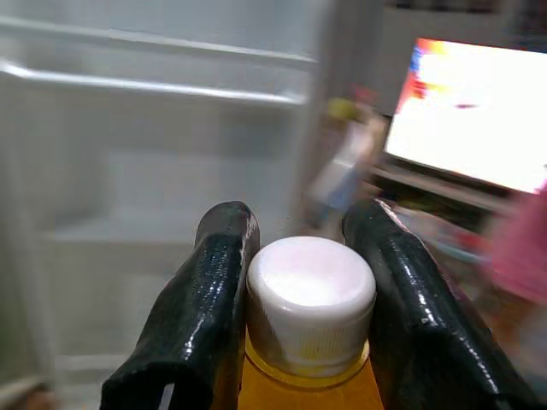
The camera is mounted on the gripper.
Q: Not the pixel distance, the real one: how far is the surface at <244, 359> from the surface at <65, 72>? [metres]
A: around 0.434 metres
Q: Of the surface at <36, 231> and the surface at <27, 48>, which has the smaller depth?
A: the surface at <27, 48>
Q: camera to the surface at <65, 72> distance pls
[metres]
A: around 0.393 metres
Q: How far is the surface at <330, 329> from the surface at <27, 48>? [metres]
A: around 0.449 metres
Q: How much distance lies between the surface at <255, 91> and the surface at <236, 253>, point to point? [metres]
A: around 0.408 metres
